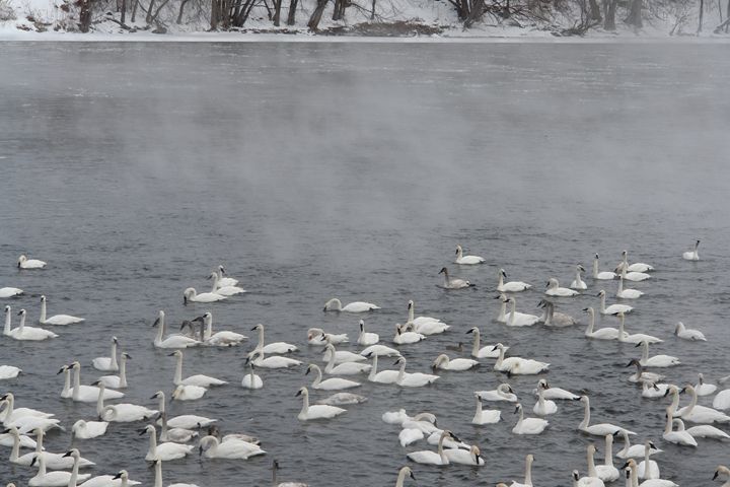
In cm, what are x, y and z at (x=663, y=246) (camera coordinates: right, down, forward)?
(873, 7, 3803)

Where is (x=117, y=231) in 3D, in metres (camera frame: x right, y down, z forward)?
(-7.39, -0.35, 38.75)

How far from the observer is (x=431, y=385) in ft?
85.0

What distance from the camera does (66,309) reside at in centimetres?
3031

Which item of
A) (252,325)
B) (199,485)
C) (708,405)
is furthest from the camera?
(252,325)

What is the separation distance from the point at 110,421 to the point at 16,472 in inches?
92.3

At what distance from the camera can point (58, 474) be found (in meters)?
20.9

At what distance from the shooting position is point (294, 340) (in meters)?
28.7

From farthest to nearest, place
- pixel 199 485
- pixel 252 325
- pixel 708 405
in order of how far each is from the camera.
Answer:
pixel 252 325 > pixel 708 405 > pixel 199 485

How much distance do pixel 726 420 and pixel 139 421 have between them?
10.8 meters

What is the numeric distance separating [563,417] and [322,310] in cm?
855

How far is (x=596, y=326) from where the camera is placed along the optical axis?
30.2 metres

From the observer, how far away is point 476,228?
1586 inches

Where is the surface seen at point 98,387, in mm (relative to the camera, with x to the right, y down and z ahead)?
(-5033, 2713, 24594)

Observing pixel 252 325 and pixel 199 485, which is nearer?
pixel 199 485

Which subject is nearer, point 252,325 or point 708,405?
point 708,405

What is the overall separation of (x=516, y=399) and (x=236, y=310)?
8580mm

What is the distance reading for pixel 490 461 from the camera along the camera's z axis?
22250 millimetres

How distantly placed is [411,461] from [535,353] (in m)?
6.56

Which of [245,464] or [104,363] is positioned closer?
[245,464]

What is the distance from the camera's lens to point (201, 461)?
22.1 m

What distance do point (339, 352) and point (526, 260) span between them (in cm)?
1056

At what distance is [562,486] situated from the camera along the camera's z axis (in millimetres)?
21312
